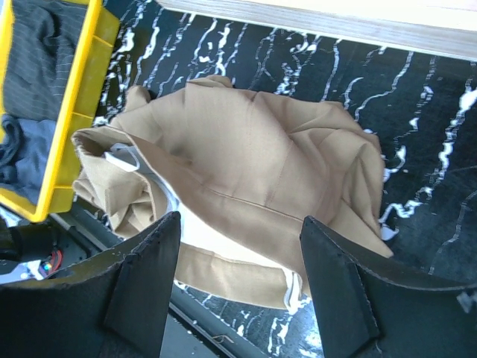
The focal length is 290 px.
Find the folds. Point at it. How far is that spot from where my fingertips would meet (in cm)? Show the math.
Where the fingertips would meet: at (237, 220), depth ≈ 14.9 cm
Folds: at (253, 171), depth ≈ 28.2 cm
Ahead = object depth - fingertip depth = 28.2 - 14.9 = 13.3 cm
Right of the fingertips ≈ 1.4 cm
Down from the fingertips ≈ -2.9 cm
Straight-line distance = sqrt(ahead^2 + right^2 + down^2) = sqrt(13.3^2 + 1.4^2 + (-2.9)^2) = 13.7 cm
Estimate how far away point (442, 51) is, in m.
0.29
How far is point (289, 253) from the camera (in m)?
0.23
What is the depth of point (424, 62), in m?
0.30
